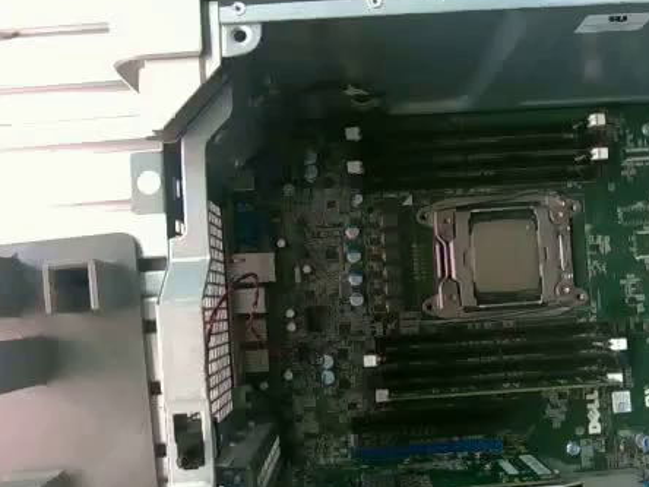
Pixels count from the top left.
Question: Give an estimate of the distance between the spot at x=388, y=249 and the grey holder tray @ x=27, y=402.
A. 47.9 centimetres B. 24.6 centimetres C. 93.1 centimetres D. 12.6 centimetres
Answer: B. 24.6 centimetres

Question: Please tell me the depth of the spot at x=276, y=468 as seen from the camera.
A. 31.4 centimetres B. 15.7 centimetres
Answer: A. 31.4 centimetres

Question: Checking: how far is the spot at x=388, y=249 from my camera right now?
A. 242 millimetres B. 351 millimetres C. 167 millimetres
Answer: B. 351 millimetres

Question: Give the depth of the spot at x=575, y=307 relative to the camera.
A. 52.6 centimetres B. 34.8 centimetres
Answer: B. 34.8 centimetres

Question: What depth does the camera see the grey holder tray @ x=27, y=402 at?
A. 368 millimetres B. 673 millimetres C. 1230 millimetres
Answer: A. 368 millimetres

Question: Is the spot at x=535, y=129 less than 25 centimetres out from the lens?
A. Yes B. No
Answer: B. No

